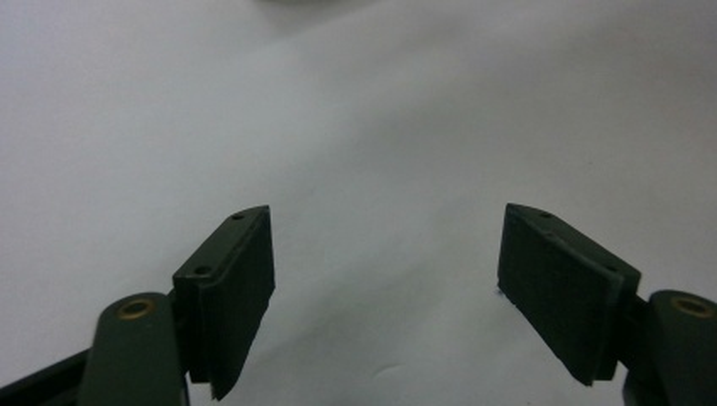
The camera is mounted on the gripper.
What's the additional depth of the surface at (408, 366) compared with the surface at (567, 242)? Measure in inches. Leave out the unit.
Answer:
1.6
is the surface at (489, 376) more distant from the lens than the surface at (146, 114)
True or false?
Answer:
false
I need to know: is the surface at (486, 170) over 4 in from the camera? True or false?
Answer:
true
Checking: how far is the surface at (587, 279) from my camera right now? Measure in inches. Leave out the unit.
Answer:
2.7
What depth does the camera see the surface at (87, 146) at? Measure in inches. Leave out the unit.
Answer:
6.3
